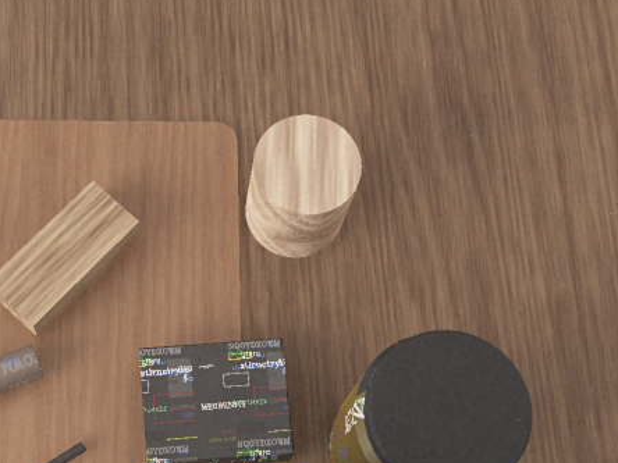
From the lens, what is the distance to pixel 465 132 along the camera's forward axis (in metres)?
0.764

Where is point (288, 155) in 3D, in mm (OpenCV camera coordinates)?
(-12, -43, 664)

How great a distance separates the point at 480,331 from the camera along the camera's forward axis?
718mm

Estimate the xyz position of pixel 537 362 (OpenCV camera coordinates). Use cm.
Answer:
(13.9, 8.0, 71.5)

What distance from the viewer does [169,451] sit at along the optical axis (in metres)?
0.639

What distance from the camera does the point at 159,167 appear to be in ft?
2.394

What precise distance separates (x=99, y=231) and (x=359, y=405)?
199mm

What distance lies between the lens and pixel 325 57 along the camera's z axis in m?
0.772

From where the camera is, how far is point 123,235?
68.4 cm

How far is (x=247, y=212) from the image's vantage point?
0.717 metres

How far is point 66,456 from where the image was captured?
65.3 centimetres

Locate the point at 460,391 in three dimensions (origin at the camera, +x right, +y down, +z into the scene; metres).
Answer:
(0.074, 0.079, 0.578)

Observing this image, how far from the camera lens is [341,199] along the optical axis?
2.159 ft
